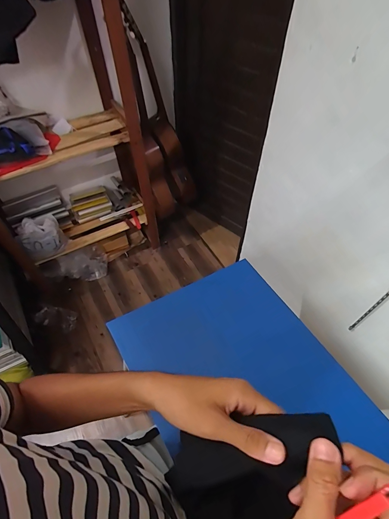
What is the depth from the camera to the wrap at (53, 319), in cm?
168.3
